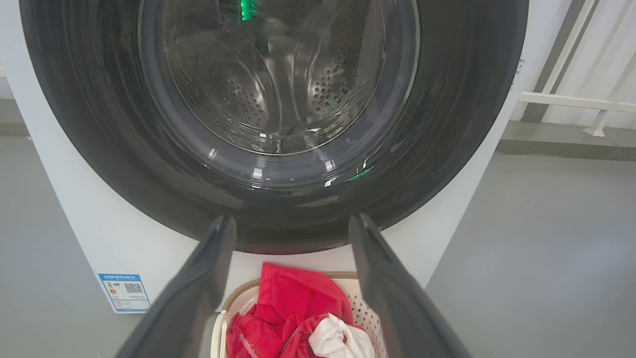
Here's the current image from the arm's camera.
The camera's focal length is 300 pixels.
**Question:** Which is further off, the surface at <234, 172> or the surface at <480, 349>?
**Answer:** surface at <480, 349>

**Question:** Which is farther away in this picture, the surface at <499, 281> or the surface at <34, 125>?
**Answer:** surface at <499, 281>

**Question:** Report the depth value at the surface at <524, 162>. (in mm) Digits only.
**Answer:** 1406

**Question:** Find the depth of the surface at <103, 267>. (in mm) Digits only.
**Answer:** 460

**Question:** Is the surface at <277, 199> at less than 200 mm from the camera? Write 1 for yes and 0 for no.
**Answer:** 0

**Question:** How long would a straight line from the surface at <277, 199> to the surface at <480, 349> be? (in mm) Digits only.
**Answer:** 530

